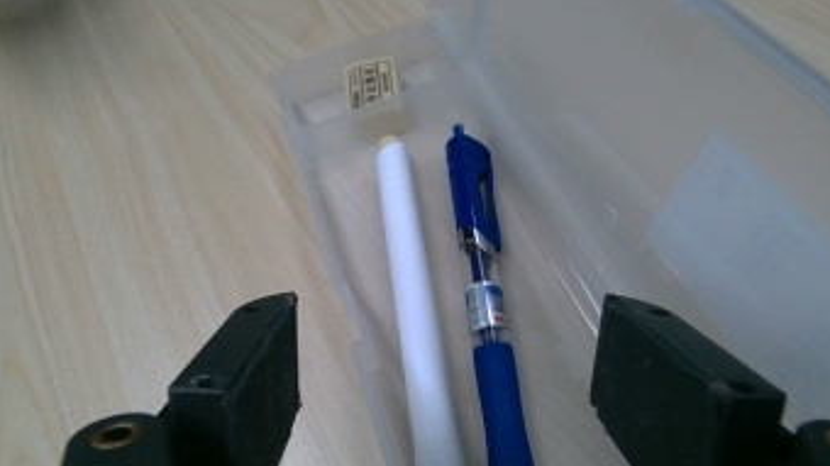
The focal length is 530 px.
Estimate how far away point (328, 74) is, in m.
0.250
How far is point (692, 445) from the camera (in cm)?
7.2
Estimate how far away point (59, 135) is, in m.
0.262
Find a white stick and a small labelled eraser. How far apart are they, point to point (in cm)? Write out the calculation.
White stick: pixel (433, 420), depth ≈ 14.5 cm
Small labelled eraser: pixel (372, 79), depth ≈ 22.2 cm
Difference across the image ≈ 12.6 cm
Depth difference = 22.2 − 14.5 = 7.7 cm
Distance = √(difference across the image² + depth difference²) = √(12.6² + 7.7²) = 14.8 cm
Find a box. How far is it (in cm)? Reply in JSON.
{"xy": [706, 181], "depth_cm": 11.0}
